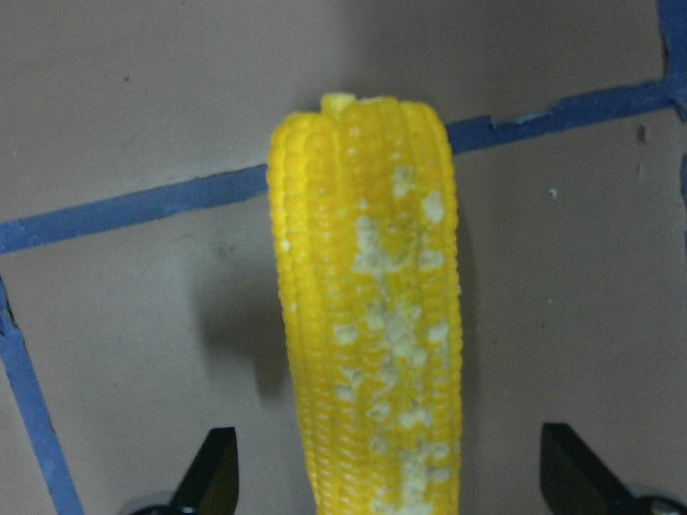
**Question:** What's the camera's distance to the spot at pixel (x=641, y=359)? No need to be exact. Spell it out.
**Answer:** eighteen centimetres

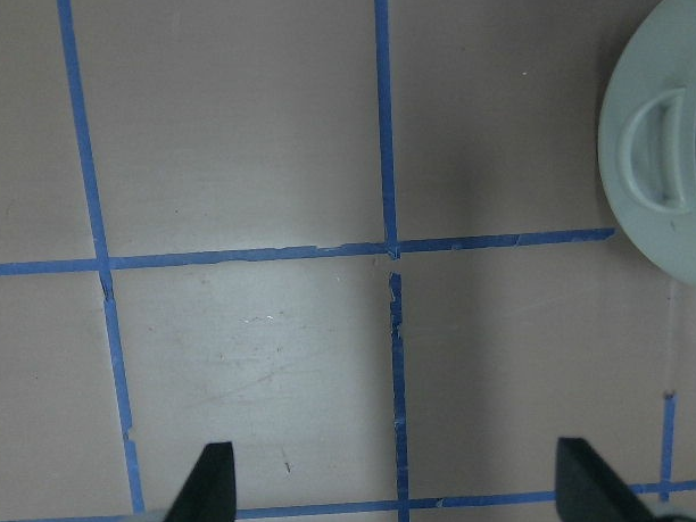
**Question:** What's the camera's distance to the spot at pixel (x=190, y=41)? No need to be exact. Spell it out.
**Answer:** forty centimetres

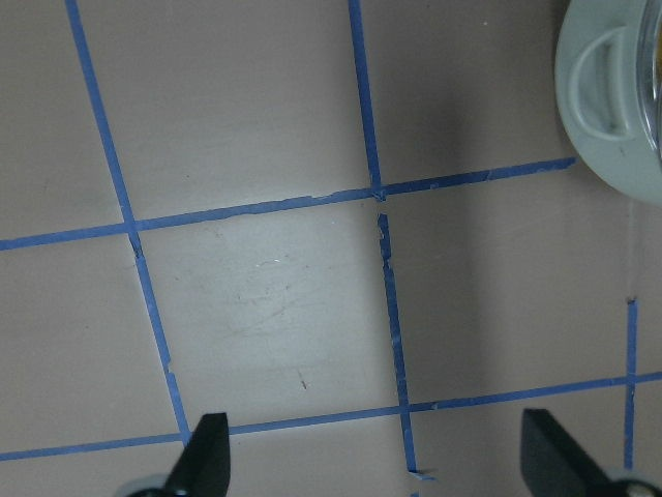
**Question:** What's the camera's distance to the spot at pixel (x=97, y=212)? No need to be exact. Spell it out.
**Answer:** forty-six centimetres

